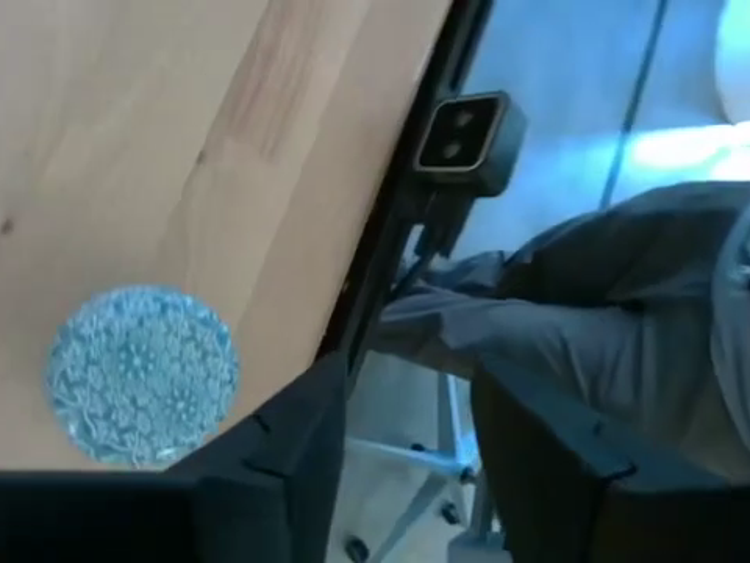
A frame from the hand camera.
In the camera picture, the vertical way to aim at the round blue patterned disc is down.
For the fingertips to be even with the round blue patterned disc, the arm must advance 2.0 inches.
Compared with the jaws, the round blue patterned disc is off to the left.
